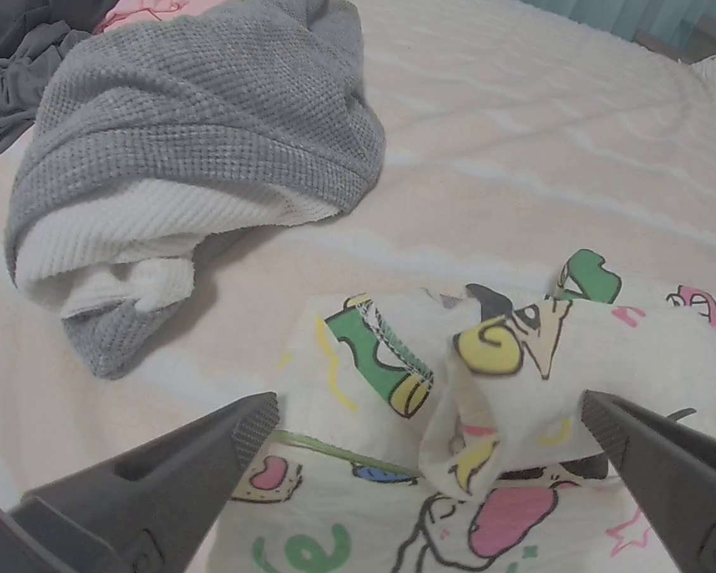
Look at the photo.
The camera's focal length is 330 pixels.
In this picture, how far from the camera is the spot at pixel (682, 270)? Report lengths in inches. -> 5.7
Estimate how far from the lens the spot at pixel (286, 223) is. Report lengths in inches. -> 5.9
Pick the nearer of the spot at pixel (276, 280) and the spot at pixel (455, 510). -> spot at pixel (455, 510)
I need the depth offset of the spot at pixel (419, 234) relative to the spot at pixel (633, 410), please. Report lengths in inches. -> 3.6
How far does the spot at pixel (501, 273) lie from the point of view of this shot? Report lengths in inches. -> 5.7
